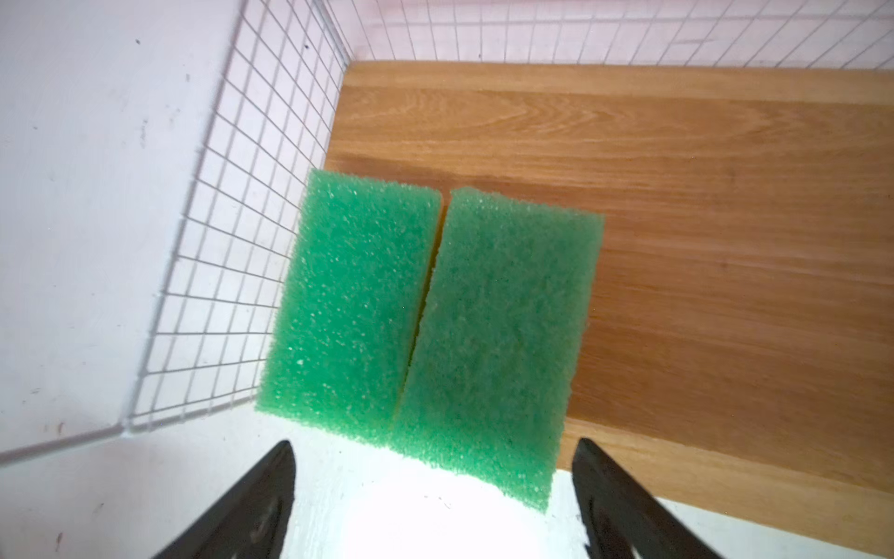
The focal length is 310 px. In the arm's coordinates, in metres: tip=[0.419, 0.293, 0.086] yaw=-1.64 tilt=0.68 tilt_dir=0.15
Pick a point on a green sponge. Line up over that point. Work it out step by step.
Green sponge: at (479, 422)
Spot straight below the gripper: (450, 424)
Error right in the image ≈ 0.013 m
Error up in the image ≈ 0.001 m
Image right, in the arm's axes = (cos(yaw), sin(yaw)) = (cos(-1.64), sin(-1.64)) = (-0.069, -0.998)
Image up, in the arm's axes = (-sin(yaw), cos(yaw)) = (0.998, -0.069)
Move = error right × image right + error up × image up = 0.013 × (-0.069, -0.998) + 0.001 × (0.998, -0.069) = (0.000, -0.013) m
Goal = tip + move = (0.419, 0.293) + (0.000, -0.013) = (0.419, 0.280) m
Distance to move = √(0.000² + (-0.013)²) = 0.013 m
Lined up already (within 0.02 m)? 0.013 < 0.02, so yes
